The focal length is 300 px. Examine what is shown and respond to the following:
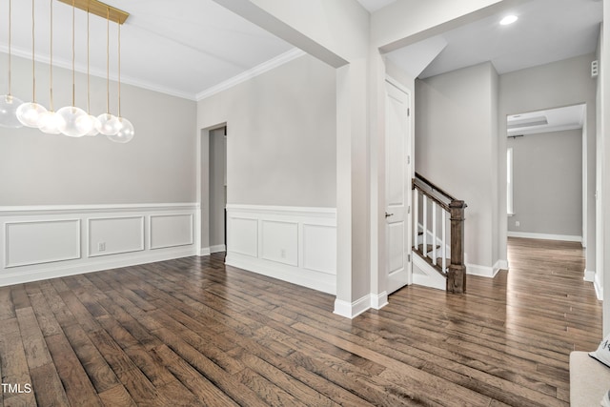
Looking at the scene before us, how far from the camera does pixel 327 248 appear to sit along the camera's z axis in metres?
3.50

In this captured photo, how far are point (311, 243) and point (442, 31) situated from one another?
248cm

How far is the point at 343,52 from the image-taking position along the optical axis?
257 cm

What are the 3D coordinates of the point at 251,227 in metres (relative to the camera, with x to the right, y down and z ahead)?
(-0.80, 0.35, 4.46)

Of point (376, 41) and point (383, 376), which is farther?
point (376, 41)

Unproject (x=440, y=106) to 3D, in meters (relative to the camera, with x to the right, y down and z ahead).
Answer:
(2.03, -1.45, 4.50)

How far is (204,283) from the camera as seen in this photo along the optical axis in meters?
3.77

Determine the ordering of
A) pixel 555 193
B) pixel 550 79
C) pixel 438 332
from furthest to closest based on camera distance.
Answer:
1. pixel 555 193
2. pixel 550 79
3. pixel 438 332

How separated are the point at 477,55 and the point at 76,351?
17.0 ft

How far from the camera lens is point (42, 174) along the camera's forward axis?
399 centimetres

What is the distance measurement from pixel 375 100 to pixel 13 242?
183 inches

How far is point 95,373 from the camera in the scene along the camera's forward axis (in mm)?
1861

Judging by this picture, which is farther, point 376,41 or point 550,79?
point 550,79

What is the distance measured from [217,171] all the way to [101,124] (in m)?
2.94

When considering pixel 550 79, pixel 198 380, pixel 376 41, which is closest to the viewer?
pixel 198 380

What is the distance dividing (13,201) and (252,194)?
2.94 meters

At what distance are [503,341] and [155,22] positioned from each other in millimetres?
4293

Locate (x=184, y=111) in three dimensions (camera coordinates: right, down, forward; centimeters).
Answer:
(-214, -164, 536)

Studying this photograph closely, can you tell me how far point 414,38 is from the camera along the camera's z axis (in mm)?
2658

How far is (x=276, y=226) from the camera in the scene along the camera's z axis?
4.09 meters

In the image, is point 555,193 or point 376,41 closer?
point 376,41

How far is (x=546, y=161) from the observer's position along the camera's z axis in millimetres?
7422

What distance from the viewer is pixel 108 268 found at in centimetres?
448
